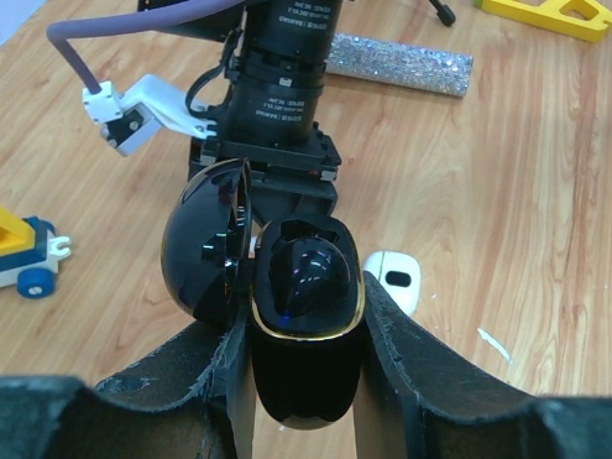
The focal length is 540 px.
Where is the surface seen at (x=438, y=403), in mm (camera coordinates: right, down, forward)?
(17, 22, 67)

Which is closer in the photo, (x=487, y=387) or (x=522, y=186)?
(x=487, y=387)

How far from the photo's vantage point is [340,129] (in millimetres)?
507

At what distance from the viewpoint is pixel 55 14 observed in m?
0.65

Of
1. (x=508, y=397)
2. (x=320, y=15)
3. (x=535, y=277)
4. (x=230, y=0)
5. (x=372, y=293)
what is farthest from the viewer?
(x=535, y=277)

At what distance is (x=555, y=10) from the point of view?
55.8 cm

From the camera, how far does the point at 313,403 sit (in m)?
0.11

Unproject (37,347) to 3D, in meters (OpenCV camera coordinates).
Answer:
(-0.204, 0.089, 0.410)

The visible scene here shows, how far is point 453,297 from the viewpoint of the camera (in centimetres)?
40.5

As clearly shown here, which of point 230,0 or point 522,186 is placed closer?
point 230,0

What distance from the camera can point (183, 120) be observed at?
341 millimetres

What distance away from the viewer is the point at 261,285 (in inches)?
4.04

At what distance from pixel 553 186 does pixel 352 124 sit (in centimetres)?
18.7

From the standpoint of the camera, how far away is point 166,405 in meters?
0.06

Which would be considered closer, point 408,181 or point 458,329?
point 458,329

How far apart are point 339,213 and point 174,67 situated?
264 mm

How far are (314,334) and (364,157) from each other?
1.317 ft

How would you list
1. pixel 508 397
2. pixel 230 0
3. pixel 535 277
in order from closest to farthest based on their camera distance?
pixel 508 397, pixel 230 0, pixel 535 277

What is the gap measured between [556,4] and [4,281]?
23.57 inches

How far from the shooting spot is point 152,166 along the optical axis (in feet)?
1.64

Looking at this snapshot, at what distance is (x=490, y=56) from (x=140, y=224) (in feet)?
1.27

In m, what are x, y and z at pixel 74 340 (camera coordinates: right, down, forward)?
(-0.176, 0.085, 0.410)

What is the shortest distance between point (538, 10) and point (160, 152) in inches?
16.62
